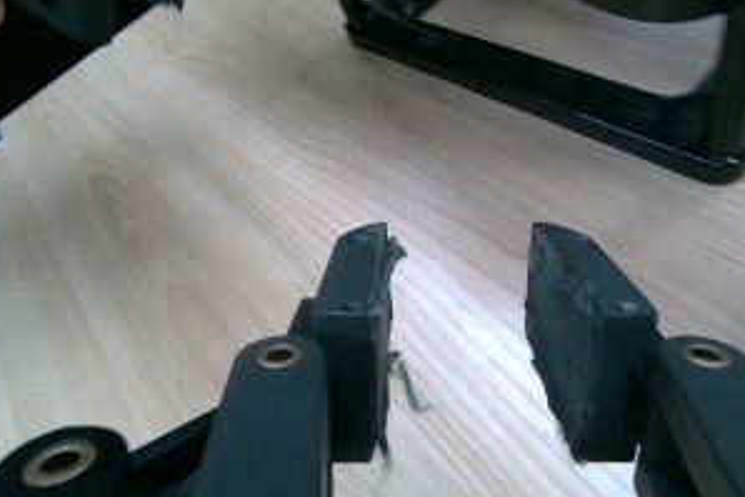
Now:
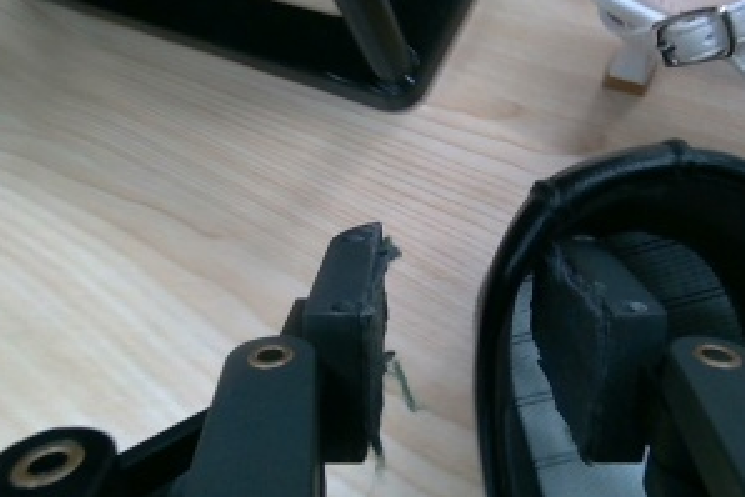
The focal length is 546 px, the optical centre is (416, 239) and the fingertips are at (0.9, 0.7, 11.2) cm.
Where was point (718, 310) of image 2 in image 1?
out of view
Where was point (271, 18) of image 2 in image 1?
[601, 90]
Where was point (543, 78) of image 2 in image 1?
out of view
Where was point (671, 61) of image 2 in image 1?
out of view
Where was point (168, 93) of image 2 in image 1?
[486, 137]
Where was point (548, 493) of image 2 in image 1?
out of view
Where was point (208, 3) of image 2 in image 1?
[540, 71]
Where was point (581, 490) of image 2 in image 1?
out of view
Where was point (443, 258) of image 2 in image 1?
out of view
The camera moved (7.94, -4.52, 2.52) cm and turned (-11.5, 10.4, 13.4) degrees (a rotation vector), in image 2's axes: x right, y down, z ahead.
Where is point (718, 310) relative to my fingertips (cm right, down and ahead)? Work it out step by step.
Match in image 1: out of view, so can't triangulate
Estimated depth ≈ 14.8 cm
Right of the camera = (x - centre x) · depth / focal length = (718 - 416) · 14.8 / 546 = 8.2 cm
Down from the camera = (y - centre y) · depth / focal length = (310 - 239) · 14.8 / 546 = 1.9 cm
From the fingertips = (right, down, depth) - fingertips = (8.2, 1.9, 14.8) - (0.9, 0.7, 11.2) = (7.3, 1.2, 3.6) cm
Is that point where the fingertips would close? no
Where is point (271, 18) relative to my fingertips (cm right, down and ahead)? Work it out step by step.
Match in image 1: (601, 90)
Lens distortion: small
Without the rotation = (601, 90) rotated by (11.5, -10.4, -13.4) degrees = (453, -57)
Disparity in x = 453 - 271 = 182 px
Pixels from centre = 453 - 416 = 37 px
Depth = (focal length · move right - pixels from centre · move ahead) / disparity = (546 · 7.94 - 37 · 2.52) / 182 = (4335.24 - 93.24) / 182 = 4242 / 182 = 23.3 cm
Right of the camera = (x - centre x) · depth / focal length = (271 - 416) · 23.3 / 546 = -6.2 cm
Down from the camera = (y - centre y) · depth / focal length = (18 - 239) · 23.3 / 546 = -9.4 cm
From the fingertips = (right, down, depth) - fingertips = (-6.2, -9.4, 23.3) - (0.9, 0.7, 11.2) = (-7.1, -10.1, 12.1) cm
Is that point where the fingertips would close? no
